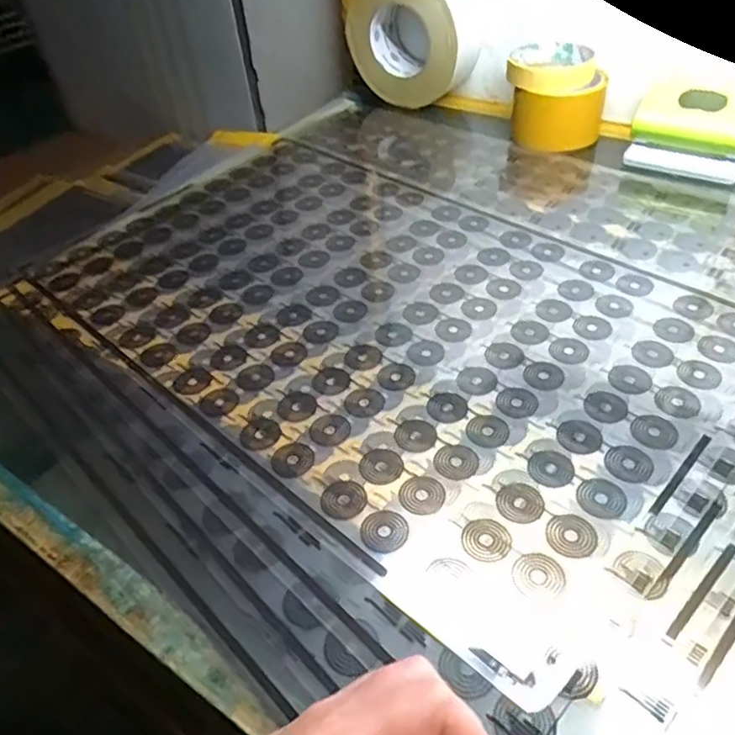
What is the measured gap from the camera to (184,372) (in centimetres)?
42.5

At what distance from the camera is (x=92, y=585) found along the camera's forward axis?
325mm

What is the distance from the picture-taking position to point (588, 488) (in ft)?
1.088

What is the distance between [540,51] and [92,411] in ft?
1.804

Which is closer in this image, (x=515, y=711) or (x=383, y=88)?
(x=515, y=711)

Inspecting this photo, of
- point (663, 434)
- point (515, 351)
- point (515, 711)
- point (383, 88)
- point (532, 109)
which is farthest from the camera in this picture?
point (383, 88)

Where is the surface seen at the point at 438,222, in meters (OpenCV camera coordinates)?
(0.062, -0.127, 0.545)

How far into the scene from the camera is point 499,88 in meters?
0.718

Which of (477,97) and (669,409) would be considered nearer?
(669,409)

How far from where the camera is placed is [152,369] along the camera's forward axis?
16.91 inches

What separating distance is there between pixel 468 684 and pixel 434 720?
0.058 meters

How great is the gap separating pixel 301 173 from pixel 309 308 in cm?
21.9

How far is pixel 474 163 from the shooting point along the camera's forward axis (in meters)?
0.624

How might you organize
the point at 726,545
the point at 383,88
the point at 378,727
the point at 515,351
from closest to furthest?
the point at 378,727, the point at 726,545, the point at 515,351, the point at 383,88

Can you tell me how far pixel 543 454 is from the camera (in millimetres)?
350

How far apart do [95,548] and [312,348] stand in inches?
7.22

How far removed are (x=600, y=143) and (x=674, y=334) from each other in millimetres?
326

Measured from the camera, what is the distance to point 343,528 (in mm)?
325

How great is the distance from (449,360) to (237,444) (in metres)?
0.147

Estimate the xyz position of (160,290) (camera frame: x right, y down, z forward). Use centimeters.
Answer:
(-16.7, -6.2, 50.2)

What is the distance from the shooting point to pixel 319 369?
41.7 cm

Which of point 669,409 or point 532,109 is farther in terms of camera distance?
point 532,109

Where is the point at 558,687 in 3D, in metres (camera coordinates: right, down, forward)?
(0.080, 0.133, 0.260)
